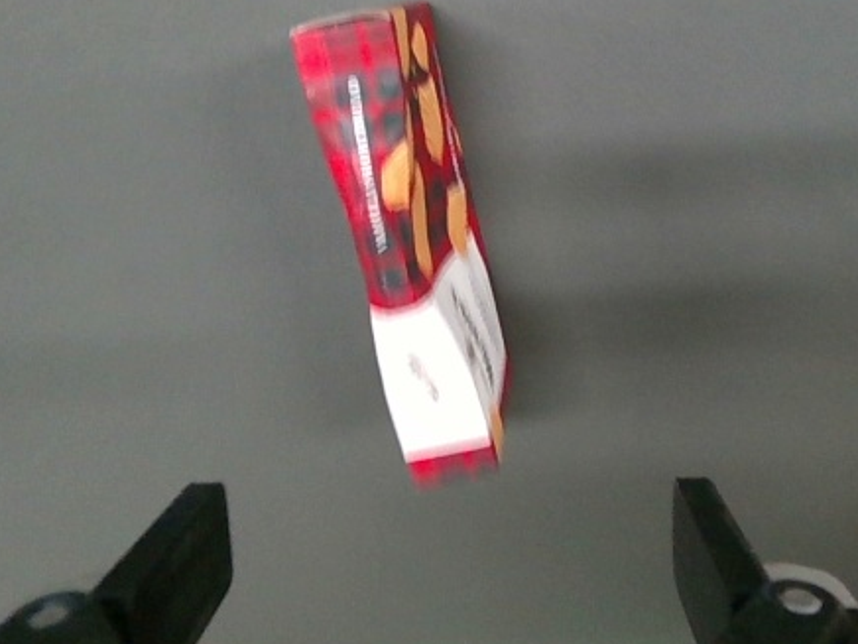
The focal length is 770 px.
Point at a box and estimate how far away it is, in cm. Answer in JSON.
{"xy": [370, 73], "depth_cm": 30.5}
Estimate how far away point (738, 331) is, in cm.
44.0
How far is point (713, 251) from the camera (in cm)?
42.5
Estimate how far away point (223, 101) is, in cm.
40.5
